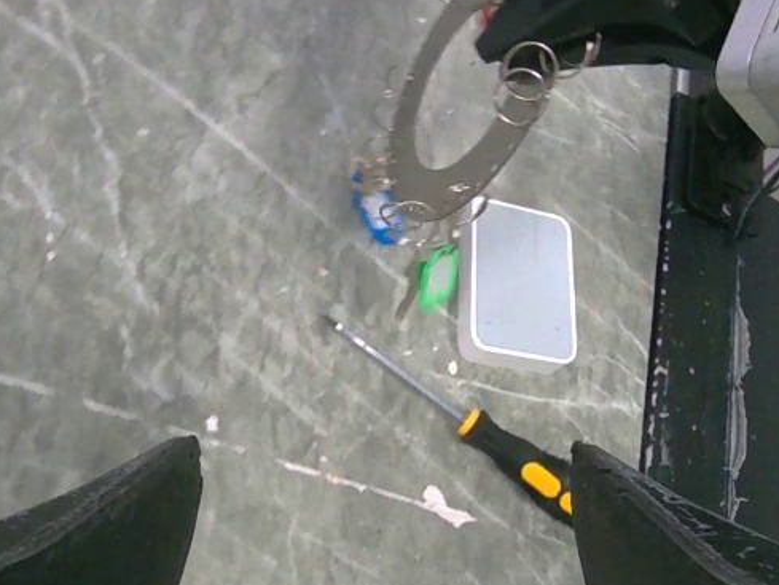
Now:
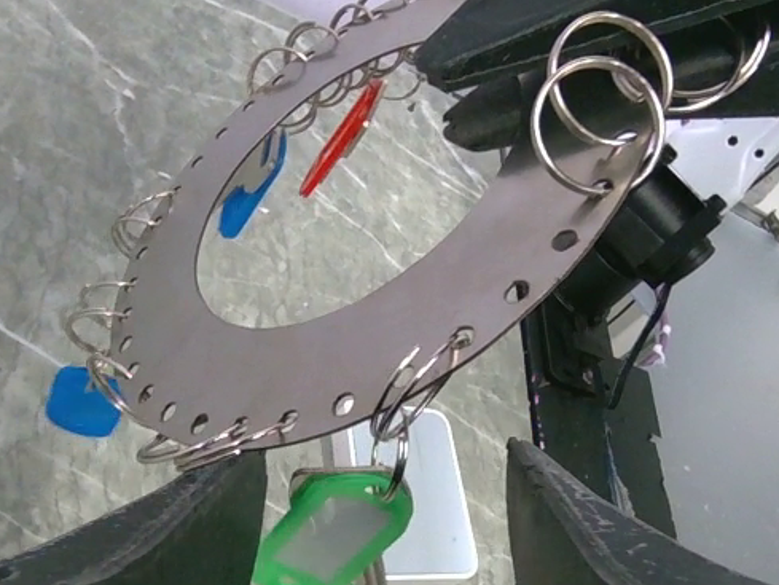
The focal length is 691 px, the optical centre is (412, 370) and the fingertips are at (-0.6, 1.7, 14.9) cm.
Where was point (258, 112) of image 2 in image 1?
out of view
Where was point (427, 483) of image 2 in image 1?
[538, 277]
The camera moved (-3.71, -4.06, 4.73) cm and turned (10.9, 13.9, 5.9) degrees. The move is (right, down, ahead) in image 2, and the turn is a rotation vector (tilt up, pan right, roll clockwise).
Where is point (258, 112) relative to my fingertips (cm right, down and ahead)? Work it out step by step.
Same point in image 1: out of view, so can't triangulate
Depth by eye ≈ 18.1 cm
Right of the camera = (x - centre x) * depth / focal length = (258 - 412) * 18.1 / 691 = -4.0 cm
Down from the camera = (y - centre y) * depth / focal length = (112 - 370) * 18.1 / 691 = -6.8 cm
From the fingertips = (right, down, depth) - fingertips = (-4.0, -6.8, 18.1) - (-0.6, 1.7, 14.9) = (-3.4, -8.5, 3.2) cm
Between the fingers? no
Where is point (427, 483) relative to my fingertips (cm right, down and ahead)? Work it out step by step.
Same point in image 1: (538, 277)
Lens distortion: small
With the camera's turn undone = (538, 277) rotated by (-10.9, -13.9, -5.9) degrees = (365, 406)
Disparity in y = 406 - 483 = -77 px
Pixels from centre = 406 - 370 = 36 px
Depth = (focal length * move down - pixels from centre * move ahead) / disparity = (691 * (-4.06) - 36 * 4.73) / (-77) = (-2805.46 - 170.28) / (-77) = -2975.74 / (-77) = 38.6 cm
Right of the camera = (x - centre x) * depth / focal length = (427 - 412) * 38.6 / 691 = 0.8 cm
Down from the camera = (y - centre y) * depth / focal length = (483 - 370) * 38.6 / 691 = 6.3 cm
From the fingertips = (right, down, depth) - fingertips = (0.8, 6.3, 38.6) - (-0.6, 1.7, 14.9) = (1.4, 4.6, 23.7) cm
Between the fingers? no
